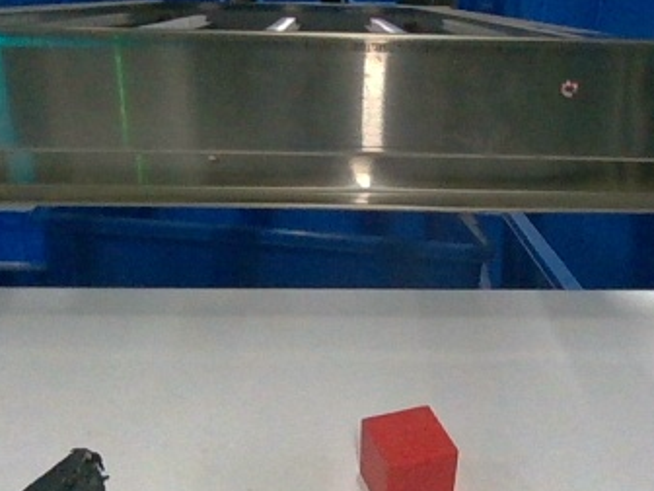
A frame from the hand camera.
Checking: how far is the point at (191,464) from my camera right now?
Roughly 38.7 centimetres.
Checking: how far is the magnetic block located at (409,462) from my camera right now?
Roughly 34.5 centimetres.
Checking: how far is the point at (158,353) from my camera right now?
Roughly 47.4 centimetres.
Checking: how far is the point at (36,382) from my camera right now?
Roughly 44.8 centimetres.
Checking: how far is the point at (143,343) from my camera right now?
Roughly 48.2 centimetres.
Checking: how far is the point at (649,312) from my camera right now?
Roughly 52.6 centimetres.
